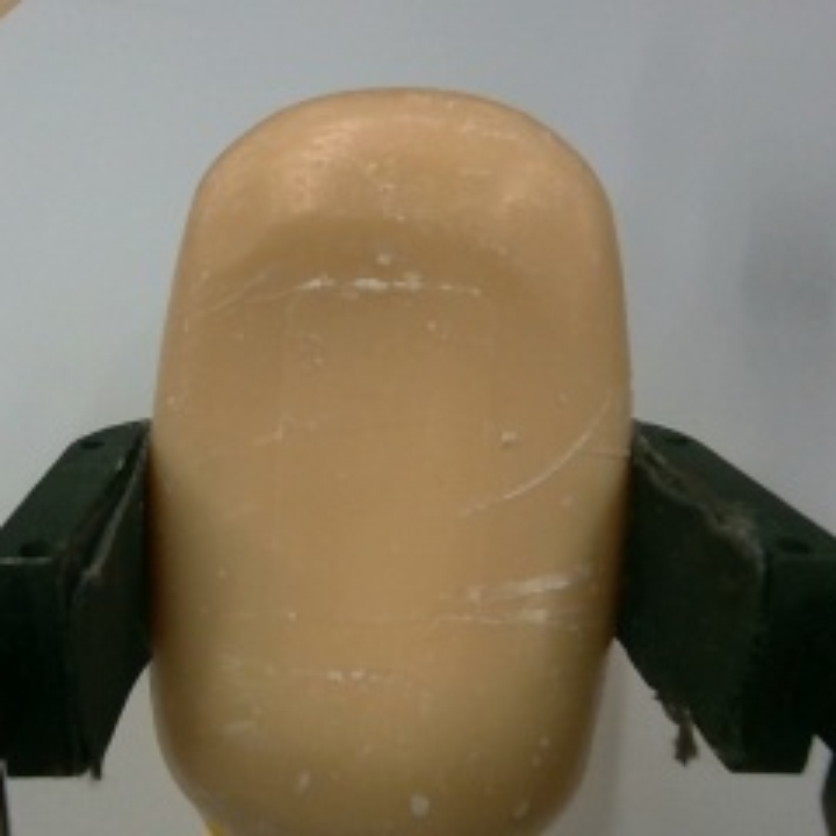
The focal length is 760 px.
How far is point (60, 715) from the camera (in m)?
0.070
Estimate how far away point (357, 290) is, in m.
0.084
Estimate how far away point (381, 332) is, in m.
0.083
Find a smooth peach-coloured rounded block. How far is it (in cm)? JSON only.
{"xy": [391, 433], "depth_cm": 8.2}
